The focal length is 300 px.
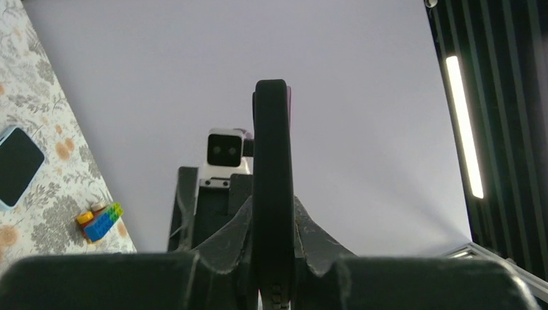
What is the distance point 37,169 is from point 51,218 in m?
0.09

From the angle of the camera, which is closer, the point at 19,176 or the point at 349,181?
the point at 19,176

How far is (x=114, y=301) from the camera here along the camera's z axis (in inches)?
1.23

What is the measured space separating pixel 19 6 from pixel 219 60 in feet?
1.44

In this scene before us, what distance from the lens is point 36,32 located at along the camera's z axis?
72.8 centimetres

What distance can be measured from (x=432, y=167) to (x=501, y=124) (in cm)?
176.5

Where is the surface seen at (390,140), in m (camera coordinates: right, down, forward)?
(0.330, -0.040, 0.852)

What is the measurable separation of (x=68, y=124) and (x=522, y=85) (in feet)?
7.82

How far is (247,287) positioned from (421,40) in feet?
3.00

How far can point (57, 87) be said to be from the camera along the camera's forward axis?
70.5 centimetres

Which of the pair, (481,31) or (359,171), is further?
(481,31)

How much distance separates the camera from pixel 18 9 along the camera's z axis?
67.4 cm

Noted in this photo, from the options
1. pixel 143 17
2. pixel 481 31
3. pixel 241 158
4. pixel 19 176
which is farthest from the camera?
pixel 481 31

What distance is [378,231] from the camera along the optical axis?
2.930 feet

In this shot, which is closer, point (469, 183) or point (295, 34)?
point (295, 34)

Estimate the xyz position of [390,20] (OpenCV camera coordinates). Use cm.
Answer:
(30.9, -35.5, 80.1)

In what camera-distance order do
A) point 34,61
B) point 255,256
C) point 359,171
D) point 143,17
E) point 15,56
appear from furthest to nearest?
point 359,171
point 143,17
point 34,61
point 15,56
point 255,256

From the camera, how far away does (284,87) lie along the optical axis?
11.3 centimetres

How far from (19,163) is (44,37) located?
1.300 ft

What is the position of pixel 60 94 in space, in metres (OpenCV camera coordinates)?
(-0.494, -0.139, 0.708)

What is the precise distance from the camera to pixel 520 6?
1.77 m

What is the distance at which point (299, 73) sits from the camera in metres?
0.80

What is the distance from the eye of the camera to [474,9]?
209.3 centimetres
